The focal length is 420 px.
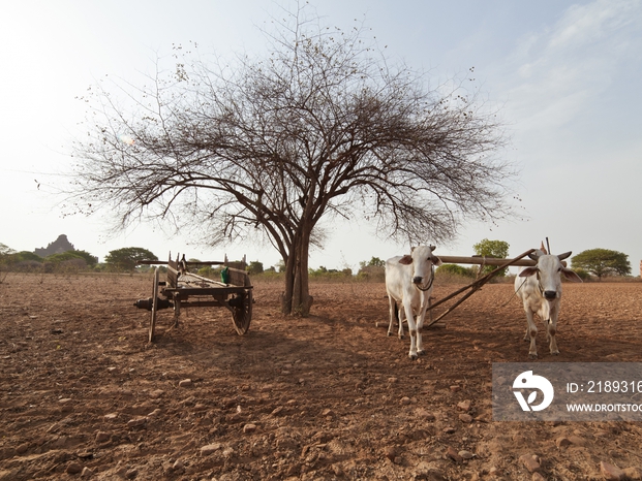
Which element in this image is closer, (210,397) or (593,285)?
(210,397)

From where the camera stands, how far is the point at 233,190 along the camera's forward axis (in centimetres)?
966

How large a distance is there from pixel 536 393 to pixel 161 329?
6392mm

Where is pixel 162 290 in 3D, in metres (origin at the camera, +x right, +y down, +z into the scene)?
(-2.55, 0.81, 6.83)

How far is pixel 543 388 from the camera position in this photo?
14.3 feet

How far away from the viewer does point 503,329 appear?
795cm

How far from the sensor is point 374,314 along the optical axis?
10181 mm

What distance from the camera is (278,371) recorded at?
5.18m

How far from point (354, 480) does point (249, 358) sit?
3273mm

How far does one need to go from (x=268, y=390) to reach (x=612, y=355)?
470 centimetres

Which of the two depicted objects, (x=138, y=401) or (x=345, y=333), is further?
(x=345, y=333)

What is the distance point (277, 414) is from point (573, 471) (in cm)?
232

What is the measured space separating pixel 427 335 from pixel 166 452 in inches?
209

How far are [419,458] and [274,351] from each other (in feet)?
11.5

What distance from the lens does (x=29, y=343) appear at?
630 centimetres

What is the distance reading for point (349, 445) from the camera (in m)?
3.20

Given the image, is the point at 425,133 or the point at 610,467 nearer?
the point at 610,467

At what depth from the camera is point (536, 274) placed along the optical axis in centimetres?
619

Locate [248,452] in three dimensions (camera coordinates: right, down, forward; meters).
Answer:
(-0.53, 1.56, 3.10)

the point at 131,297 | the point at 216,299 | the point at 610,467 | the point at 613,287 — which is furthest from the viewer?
the point at 613,287

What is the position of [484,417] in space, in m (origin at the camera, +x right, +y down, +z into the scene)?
(1.45, 1.57, 3.69)

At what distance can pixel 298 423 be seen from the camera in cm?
361

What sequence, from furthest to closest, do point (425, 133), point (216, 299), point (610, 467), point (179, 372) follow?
1. point (425, 133)
2. point (216, 299)
3. point (179, 372)
4. point (610, 467)
